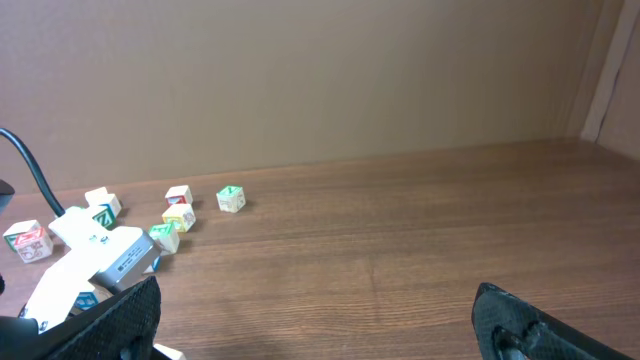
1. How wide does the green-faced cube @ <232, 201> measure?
0.039 metres
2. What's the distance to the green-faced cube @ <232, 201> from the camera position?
0.487 metres
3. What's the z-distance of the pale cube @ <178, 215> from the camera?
0.447 metres
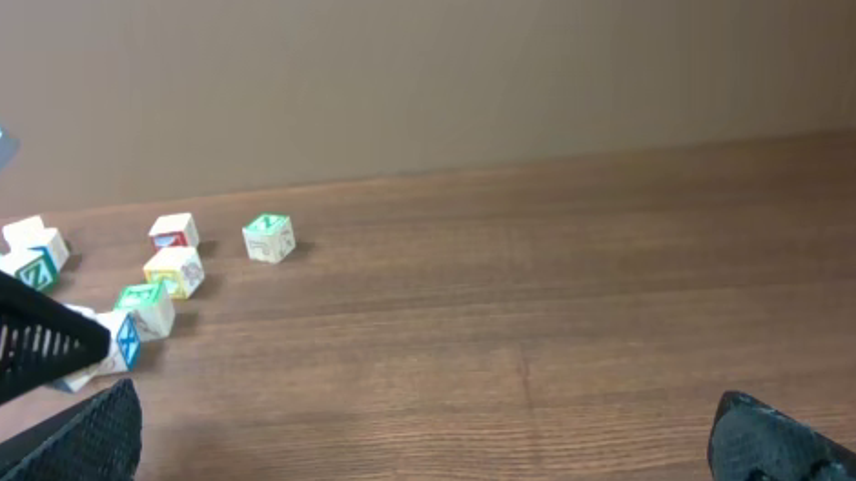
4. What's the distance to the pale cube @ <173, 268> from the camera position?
0.446 metres
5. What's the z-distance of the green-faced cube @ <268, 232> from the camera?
0.485 metres
